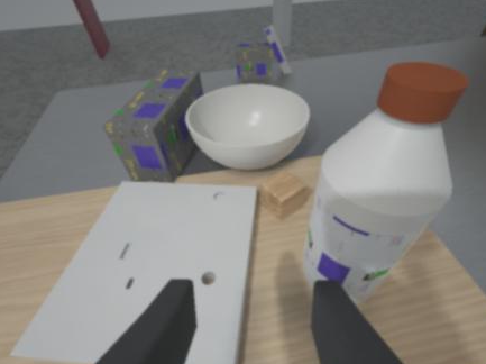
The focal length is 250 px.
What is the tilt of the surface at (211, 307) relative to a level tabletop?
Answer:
0°.
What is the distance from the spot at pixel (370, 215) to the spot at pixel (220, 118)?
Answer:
28.0 centimeters.
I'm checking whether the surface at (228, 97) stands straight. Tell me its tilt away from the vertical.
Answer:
11°.
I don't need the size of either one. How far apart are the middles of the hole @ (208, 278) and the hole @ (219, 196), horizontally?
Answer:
9.2 centimeters.
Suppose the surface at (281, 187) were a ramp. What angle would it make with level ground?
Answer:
0°.
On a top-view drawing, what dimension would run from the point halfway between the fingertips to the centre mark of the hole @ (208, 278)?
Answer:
7.0 centimeters.
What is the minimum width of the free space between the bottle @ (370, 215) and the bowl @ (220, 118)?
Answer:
8.4 centimeters.
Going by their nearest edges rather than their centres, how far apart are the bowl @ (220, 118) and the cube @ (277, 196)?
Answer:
1.7 centimeters.
